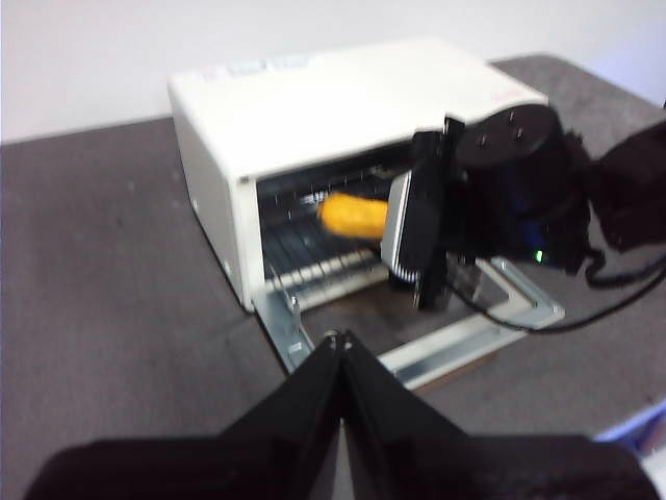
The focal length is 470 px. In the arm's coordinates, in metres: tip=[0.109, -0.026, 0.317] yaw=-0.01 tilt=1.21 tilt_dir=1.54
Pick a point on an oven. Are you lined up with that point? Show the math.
Oven: at (313, 94)
Going straight down, the gripper lands: below the image
Error right in the image: about -0.025 m
Error up in the image: about 0.397 m
Image right, in the arm's axes = (cos(yaw), sin(yaw)) = (cos(-0.01), sin(-0.01)) = (1.000, -0.010)
Image up, in the arm's axes = (-sin(yaw), cos(yaw)) = (0.010, 1.000)
Move = error right * image right + error up * image up = -0.025 * (1.000, -0.010) + 0.397 * (0.010, 1.000) = (-0.021, 0.397) m
Target = tip + move = (0.109, -0.026) + (-0.021, 0.397) = (0.088, 0.371) m
Length of the move = sqrt((-0.021)^2 + 0.397^2) = 0.398 m
Lined up (within 0.02 m)? 0.398 >= 0.02, so no
